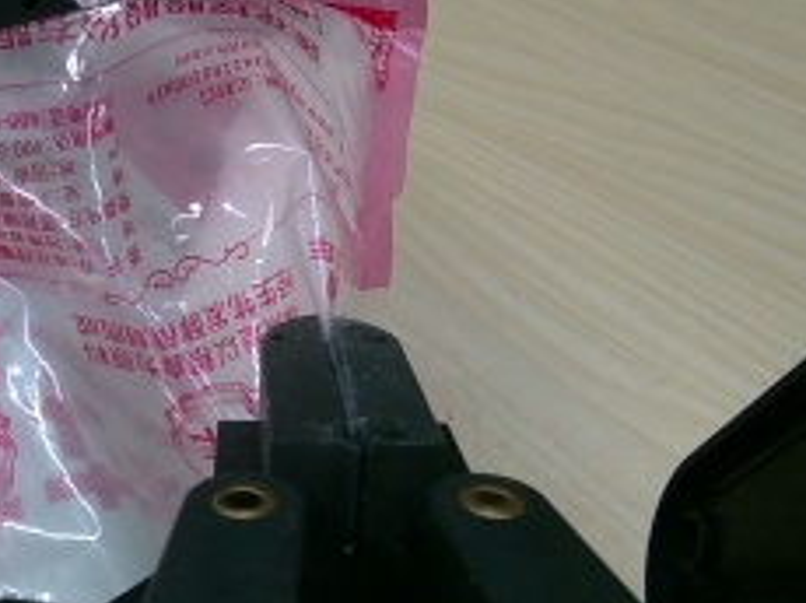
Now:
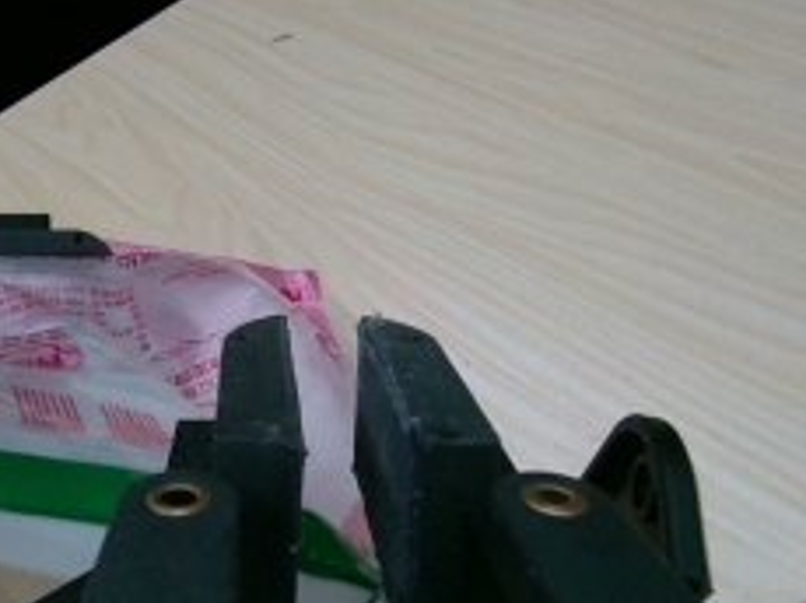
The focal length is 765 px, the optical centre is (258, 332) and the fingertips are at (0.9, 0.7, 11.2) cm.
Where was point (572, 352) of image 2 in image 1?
[635, 284]
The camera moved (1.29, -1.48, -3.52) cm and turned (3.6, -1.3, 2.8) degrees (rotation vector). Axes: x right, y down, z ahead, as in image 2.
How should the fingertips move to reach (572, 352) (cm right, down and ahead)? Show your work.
Match in image 1: (635, 284)
Lens distortion: small
Without the rotation = (635, 284) rotated by (-3.6, 1.3, -2.8) degrees = (654, 313)
Parallax in x = 654 − 572 = 82 px
Pixels from centre = 654 − 258 = 396 px
Depth = (focal length × move right − pixels from centre × move ahead) / parallax = (765 × 1.29 − 396 × (-3.52)) / 82 = (986.85 − (-1393.92)) / 82 = 2380.77 / 82 = 29.0 cm
Right of the camera = (x − centre x) × depth / focal length = (572 − 258) × 29.0 / 765 = 11.9 cm
Down from the camera = (y − centre y) × depth / focal length = (352 − 332) × 29.0 / 765 = 0.8 cm
From the fingertips = (right, down, depth) − fingertips = (11.9, 0.8, 29.0) − (0.9, 0.7, 11.2) = (11.0, 0.1, 17.8) cm
If I closed now, would that point be between the fingertips? no
